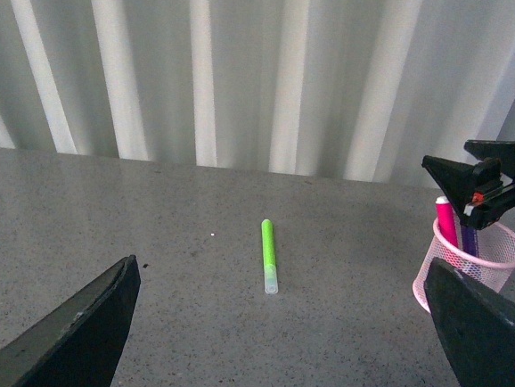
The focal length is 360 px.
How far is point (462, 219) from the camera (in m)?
0.33
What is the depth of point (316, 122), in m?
0.63
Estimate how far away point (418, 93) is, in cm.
60.2
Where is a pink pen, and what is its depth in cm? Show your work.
Location: (447, 219)
Edge pixels: (442, 196), (449, 242)
Size in the image = √((449 - 442)² + (242 - 196)²) = 47 px
True size ≈ 5.1 cm
Distance = focal length × true size / size in the image = 360 × 5.1 / 47 = 39.1 cm
